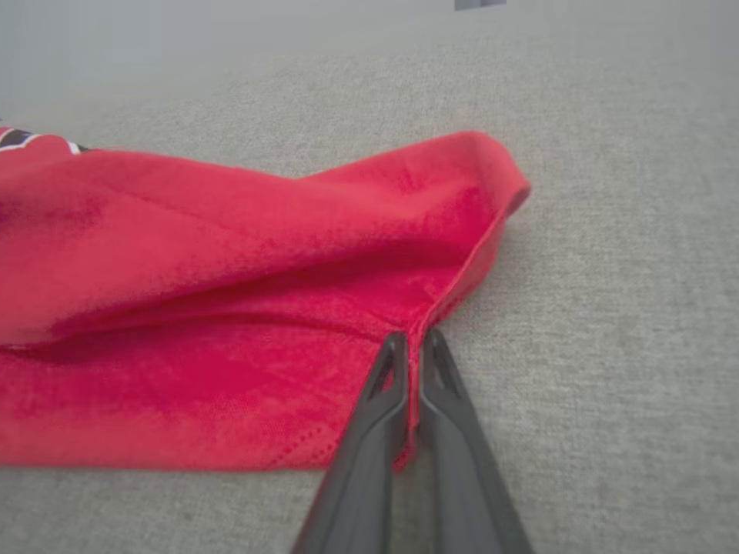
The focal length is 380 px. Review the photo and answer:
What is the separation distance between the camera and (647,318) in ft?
0.28

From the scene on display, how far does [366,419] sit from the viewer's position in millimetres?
71

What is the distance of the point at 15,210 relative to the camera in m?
0.13

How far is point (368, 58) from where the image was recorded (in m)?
0.23

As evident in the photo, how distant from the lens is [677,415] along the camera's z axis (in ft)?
0.24

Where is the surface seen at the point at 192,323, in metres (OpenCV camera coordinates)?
(-0.055, 0.015, 0.124)

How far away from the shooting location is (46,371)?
0.424 ft

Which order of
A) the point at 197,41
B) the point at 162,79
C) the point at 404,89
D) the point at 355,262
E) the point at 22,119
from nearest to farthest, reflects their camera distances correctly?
the point at 355,262, the point at 404,89, the point at 162,79, the point at 22,119, the point at 197,41

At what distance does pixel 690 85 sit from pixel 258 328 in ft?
0.59

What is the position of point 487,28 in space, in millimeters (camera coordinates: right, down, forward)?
(67, -142, 220)

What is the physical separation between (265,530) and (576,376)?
0.08 metres

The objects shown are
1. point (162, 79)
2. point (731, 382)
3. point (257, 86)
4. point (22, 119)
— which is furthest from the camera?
point (22, 119)

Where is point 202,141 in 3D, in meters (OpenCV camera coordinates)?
(-0.088, -0.071, 0.215)

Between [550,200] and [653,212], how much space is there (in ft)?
0.10

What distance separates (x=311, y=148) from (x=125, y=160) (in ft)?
0.25

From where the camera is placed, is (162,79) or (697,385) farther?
(162,79)

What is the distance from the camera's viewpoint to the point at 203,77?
29.7 cm

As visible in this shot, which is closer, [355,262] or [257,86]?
[355,262]

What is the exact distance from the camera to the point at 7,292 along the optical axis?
12.4cm

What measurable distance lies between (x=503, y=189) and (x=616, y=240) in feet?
0.12

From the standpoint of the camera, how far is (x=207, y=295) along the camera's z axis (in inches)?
4.78

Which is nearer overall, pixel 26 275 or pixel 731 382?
pixel 731 382
